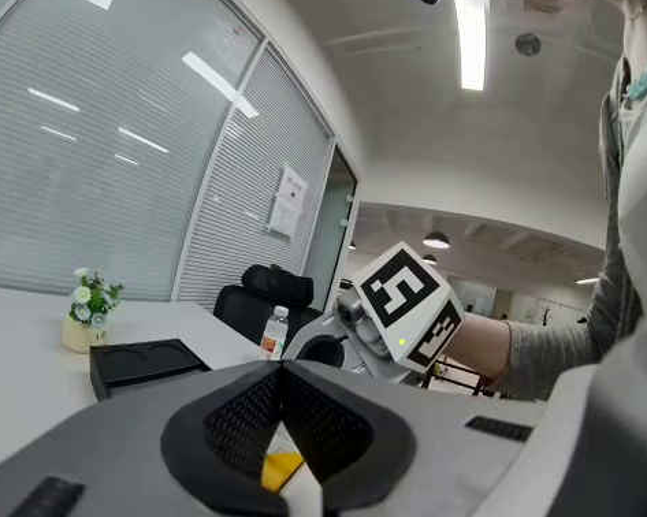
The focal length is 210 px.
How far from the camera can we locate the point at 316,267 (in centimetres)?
274.8

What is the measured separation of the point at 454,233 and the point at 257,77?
5.523 metres

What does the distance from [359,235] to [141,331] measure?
5443 millimetres

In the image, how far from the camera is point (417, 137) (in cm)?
275.1

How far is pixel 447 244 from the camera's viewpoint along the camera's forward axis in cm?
386.8

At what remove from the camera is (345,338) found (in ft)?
0.661

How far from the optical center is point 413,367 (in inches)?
5.88

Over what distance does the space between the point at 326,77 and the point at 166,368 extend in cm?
233.6

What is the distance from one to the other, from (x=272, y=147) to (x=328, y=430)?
1.450 m

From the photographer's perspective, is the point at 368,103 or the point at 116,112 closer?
the point at 116,112

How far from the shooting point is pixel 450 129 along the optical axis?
8.609 feet

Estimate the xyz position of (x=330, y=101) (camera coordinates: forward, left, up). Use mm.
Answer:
(1717, -124, 1496)

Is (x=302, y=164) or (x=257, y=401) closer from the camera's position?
(x=257, y=401)

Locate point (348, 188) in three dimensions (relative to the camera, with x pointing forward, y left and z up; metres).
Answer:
(2.792, -0.357, 0.965)

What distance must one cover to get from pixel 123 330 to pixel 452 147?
12.218 ft

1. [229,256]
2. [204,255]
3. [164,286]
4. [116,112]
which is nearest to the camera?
[116,112]

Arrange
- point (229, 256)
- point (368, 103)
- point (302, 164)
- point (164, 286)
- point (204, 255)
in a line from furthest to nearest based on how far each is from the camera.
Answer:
point (368, 103), point (302, 164), point (229, 256), point (204, 255), point (164, 286)

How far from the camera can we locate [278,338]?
57.2 cm

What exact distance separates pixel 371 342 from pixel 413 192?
9.530 ft

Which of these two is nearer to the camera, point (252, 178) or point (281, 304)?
point (281, 304)

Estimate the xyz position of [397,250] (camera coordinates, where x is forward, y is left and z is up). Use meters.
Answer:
(0.184, -0.066, 0.007)

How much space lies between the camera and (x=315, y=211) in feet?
6.190

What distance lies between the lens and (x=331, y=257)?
107.42 inches
